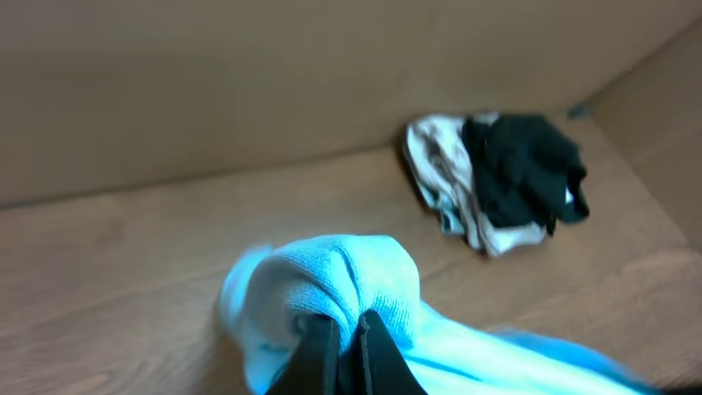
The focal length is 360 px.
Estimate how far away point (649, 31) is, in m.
0.681
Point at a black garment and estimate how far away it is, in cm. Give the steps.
Pixel: (524, 159)
Edge pixels: (474, 180), (585, 169)
Apparent size = sqrt((585 - 474)^2 + (180 - 169)^2) = 112 px
True size ≈ 18.0 cm
Distance = focal length * true size / apparent size = 360 * 18.0 / 112 = 57.9 cm
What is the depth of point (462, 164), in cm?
61.1
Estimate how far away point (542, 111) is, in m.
0.863
